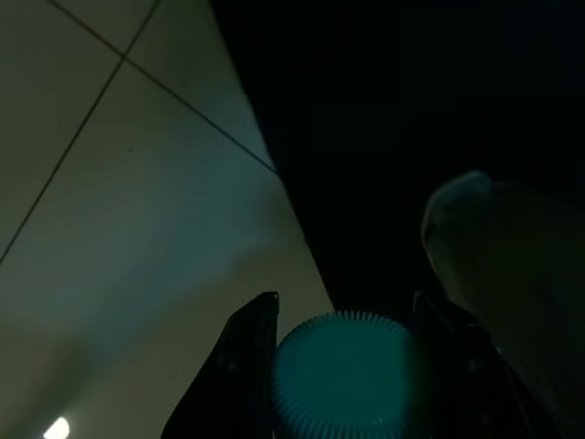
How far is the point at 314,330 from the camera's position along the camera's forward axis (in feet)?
0.317

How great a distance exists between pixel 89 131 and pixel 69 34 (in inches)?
3.84

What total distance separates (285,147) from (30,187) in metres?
0.284

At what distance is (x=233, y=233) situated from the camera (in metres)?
0.604

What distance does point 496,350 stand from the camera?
0.275 ft

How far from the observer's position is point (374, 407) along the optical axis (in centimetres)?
8.3

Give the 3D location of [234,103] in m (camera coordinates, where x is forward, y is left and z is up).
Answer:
(0.575, 0.060, 0.121)

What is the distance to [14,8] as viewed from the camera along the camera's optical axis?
0.556m

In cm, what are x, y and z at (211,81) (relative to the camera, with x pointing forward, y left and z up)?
(57.3, 8.4, 14.3)

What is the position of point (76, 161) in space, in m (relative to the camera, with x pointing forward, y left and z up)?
(0.595, 0.234, 0.062)

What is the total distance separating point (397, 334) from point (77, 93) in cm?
55.4

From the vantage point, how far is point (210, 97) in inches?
22.68

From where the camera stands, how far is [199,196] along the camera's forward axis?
595 millimetres

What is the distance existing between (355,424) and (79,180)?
0.577m

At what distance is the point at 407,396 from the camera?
0.278ft

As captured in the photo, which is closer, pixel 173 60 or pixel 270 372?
pixel 270 372

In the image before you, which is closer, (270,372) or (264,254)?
(270,372)

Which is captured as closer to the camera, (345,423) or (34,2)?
(345,423)

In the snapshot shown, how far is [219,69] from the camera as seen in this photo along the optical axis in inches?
22.42

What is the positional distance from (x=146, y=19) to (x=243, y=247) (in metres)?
0.256

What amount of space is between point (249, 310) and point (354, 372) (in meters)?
0.022
